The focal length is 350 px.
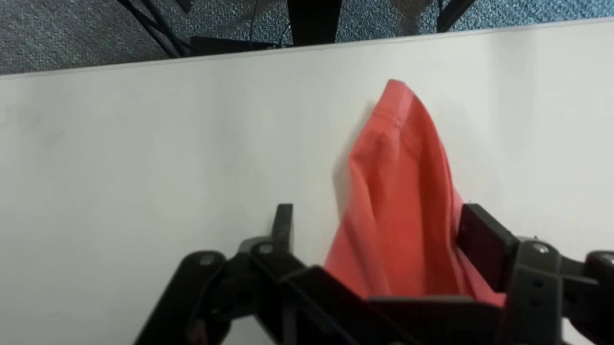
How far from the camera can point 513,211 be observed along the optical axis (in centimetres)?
18.2

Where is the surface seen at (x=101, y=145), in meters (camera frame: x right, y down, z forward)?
(-0.112, -0.015, 0.190)

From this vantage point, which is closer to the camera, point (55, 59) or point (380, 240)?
point (380, 240)

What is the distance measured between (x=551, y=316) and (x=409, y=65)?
13.1 cm

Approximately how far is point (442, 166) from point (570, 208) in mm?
76

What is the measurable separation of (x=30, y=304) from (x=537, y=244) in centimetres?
24.5

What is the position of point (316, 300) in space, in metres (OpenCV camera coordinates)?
(0.002, 0.031, 0.087)

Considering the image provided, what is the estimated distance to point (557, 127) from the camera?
176 millimetres

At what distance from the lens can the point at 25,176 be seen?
0.19 meters

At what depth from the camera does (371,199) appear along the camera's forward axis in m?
0.17

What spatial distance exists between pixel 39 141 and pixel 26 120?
0.01 metres

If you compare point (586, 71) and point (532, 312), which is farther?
point (586, 71)

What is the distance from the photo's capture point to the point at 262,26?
3.016 feet

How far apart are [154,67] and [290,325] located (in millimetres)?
153

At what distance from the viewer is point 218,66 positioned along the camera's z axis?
185 mm

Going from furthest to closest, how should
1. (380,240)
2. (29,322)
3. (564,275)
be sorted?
(29,322)
(380,240)
(564,275)

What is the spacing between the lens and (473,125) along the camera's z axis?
6.96 inches

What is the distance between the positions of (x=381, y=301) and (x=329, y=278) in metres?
0.01

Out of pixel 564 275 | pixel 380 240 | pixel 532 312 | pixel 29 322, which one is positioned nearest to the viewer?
pixel 532 312

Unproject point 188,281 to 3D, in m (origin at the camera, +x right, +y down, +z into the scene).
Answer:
(-0.034, 0.031, 0.101)

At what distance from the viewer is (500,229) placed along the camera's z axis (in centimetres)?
13.2

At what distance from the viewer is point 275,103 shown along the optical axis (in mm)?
184

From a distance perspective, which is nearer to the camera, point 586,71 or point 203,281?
point 203,281
